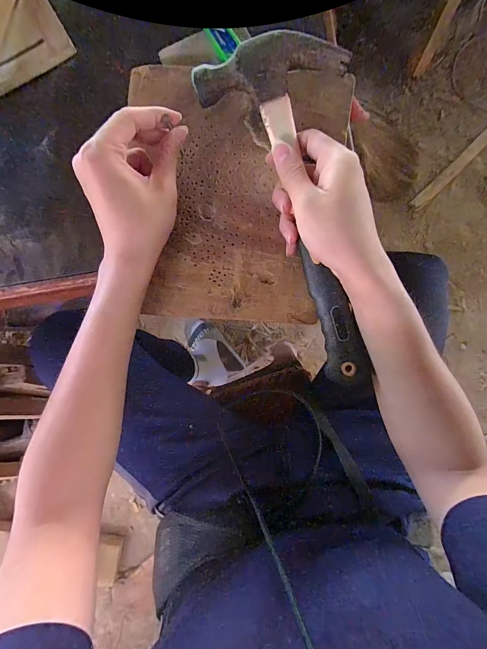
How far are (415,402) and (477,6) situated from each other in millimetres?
1282

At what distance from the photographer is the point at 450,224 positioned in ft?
3.31

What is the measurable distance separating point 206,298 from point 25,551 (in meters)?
0.27

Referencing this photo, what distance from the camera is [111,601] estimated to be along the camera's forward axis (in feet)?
3.29

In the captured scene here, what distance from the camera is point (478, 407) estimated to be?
3.377 ft

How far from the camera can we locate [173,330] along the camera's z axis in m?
1.01

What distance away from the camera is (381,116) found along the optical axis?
98.3 cm

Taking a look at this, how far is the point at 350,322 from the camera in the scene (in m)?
0.30

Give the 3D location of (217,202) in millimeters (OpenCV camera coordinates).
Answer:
(-27, -128, 307)

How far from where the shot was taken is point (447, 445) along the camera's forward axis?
28.8 cm

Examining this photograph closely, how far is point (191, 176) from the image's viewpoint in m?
0.30

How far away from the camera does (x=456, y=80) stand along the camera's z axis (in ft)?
3.16

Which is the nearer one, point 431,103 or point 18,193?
point 18,193

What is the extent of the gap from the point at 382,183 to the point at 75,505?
1122mm

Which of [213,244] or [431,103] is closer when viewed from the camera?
[213,244]

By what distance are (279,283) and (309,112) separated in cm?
17.7

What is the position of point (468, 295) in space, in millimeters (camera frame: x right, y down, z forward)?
(771, -100, 1008)

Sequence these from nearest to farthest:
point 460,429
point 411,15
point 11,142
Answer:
1. point 460,429
2. point 11,142
3. point 411,15

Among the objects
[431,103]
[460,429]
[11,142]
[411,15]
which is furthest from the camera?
[431,103]

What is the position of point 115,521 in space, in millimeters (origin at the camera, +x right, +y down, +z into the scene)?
(-421, 647, 966)

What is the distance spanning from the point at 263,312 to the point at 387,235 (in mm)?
884

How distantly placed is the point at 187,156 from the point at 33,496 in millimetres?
354
